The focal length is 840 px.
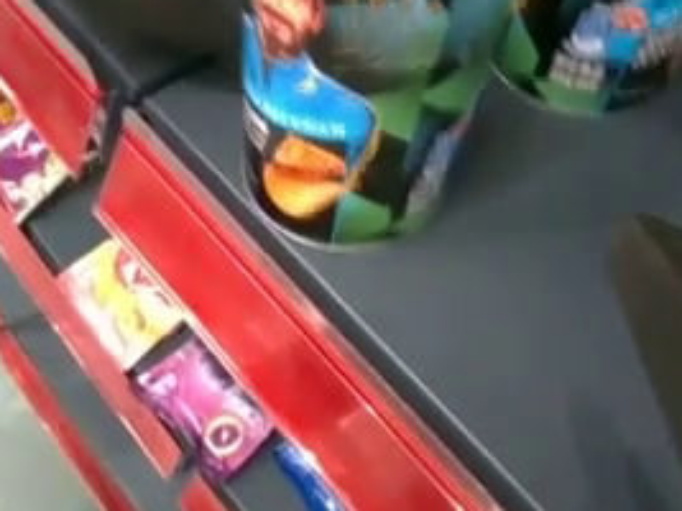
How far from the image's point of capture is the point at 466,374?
0.814 feet

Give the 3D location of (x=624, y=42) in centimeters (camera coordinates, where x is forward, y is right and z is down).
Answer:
(28.4, 8.8, -6.7)

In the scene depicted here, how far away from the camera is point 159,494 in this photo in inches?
39.05

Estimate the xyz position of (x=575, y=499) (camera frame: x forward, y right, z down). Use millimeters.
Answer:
(232, 60, 64)

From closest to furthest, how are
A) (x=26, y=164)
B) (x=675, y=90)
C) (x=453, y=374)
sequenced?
1. (x=453, y=374)
2. (x=675, y=90)
3. (x=26, y=164)

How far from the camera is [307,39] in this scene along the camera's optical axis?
0.193m

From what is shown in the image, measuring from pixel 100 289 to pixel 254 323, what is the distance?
471mm

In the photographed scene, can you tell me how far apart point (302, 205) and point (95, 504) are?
0.945m

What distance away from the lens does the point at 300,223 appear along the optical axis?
0.258m

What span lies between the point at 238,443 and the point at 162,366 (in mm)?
91

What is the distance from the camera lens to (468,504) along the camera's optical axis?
23.1cm

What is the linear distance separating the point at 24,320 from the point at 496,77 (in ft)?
3.024

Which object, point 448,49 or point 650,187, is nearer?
point 448,49

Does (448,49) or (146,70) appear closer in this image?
(448,49)

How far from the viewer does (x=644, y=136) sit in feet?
0.999

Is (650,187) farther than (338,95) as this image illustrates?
Yes

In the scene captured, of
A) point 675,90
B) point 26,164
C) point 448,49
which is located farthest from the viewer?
point 26,164

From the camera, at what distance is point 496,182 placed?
0.288m

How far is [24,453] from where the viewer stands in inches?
43.67

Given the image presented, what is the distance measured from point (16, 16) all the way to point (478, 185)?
0.629 feet

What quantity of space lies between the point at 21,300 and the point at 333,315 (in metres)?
0.949

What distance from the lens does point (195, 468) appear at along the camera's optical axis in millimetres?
642

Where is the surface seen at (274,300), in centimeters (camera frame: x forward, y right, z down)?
(26.2, -2.2, 1.4)
